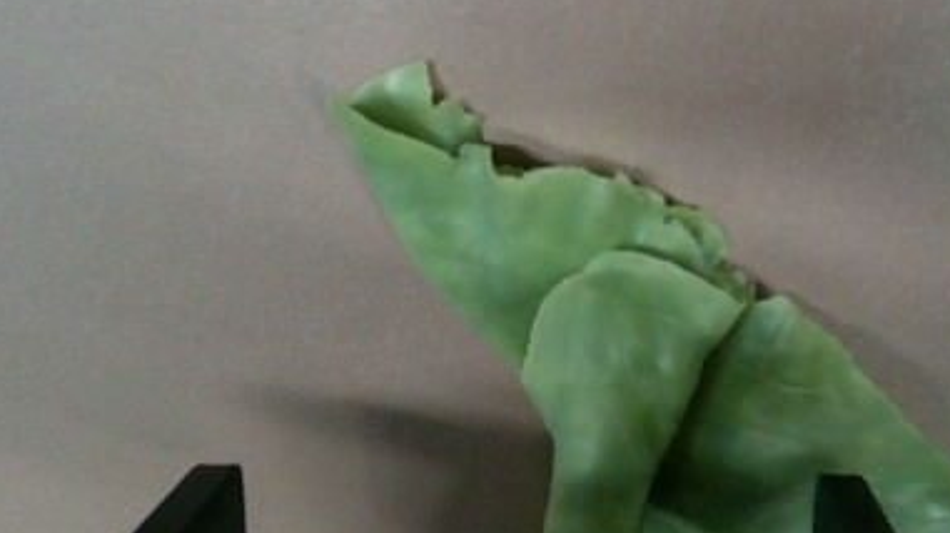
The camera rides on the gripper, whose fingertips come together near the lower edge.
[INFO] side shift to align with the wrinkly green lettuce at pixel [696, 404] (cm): 3 right
